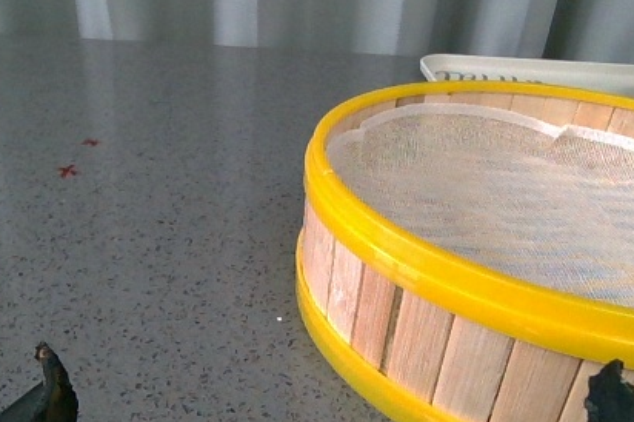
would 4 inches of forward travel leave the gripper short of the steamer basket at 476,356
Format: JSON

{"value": false}

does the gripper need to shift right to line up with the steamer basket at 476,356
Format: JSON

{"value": true}

